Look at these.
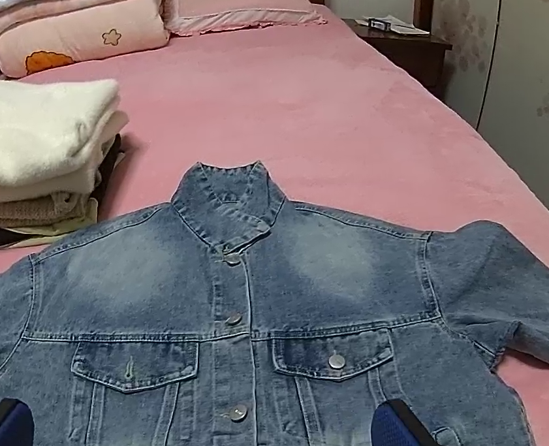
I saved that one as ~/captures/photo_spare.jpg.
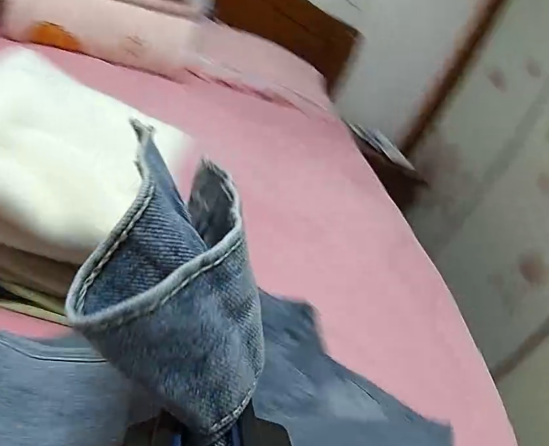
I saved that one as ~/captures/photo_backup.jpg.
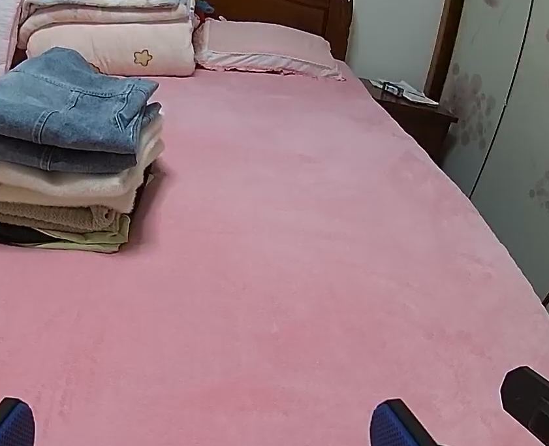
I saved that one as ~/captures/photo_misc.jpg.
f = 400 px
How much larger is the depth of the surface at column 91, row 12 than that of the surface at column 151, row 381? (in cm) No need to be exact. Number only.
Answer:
87
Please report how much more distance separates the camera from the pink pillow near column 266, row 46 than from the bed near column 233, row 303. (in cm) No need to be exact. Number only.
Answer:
119
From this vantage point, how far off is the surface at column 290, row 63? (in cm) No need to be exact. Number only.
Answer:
161
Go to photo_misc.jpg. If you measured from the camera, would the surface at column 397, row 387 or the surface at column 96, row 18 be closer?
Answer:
surface at column 397, row 387
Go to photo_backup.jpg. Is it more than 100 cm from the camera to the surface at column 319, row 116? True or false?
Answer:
true
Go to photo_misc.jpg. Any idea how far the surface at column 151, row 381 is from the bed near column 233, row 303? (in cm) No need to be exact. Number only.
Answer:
14
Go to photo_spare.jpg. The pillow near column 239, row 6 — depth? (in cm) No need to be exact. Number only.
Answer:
147
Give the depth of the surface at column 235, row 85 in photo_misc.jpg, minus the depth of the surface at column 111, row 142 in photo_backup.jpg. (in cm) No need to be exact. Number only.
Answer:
92
